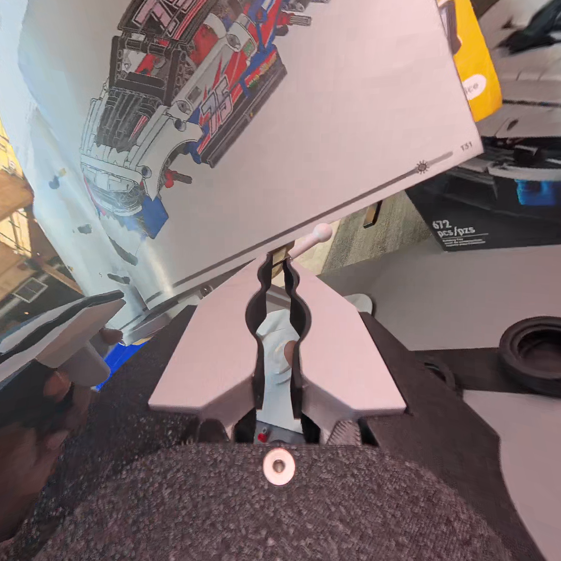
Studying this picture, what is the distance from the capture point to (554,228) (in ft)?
0.639

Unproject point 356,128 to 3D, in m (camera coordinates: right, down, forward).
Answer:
(0.036, -0.071, 0.124)

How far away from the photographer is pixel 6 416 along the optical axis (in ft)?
0.571

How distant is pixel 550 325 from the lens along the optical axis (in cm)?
15.6

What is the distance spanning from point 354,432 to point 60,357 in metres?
0.217

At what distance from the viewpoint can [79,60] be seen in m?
0.156

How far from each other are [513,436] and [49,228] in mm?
476

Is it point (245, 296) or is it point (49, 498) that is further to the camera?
point (245, 296)

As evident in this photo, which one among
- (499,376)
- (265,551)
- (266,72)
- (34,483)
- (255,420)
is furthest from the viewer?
(255,420)

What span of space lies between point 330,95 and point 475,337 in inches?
7.76

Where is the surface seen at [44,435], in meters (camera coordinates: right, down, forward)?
(-0.184, 0.120, 0.203)

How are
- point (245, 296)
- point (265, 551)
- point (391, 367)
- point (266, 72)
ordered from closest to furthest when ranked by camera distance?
point (265, 551), point (391, 367), point (245, 296), point (266, 72)

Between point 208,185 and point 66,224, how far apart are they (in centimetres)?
23.3

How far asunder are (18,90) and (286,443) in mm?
441

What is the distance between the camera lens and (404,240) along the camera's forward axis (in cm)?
144.0

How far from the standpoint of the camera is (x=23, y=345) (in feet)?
0.669

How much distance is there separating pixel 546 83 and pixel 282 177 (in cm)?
14.4

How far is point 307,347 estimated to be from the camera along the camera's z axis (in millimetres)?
80

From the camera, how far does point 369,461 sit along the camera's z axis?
50mm

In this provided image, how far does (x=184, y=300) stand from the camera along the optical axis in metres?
0.193

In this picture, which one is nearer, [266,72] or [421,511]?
[421,511]

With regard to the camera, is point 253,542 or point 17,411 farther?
point 17,411

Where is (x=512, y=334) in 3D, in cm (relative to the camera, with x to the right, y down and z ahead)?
(14.7, 3.4, 16.6)
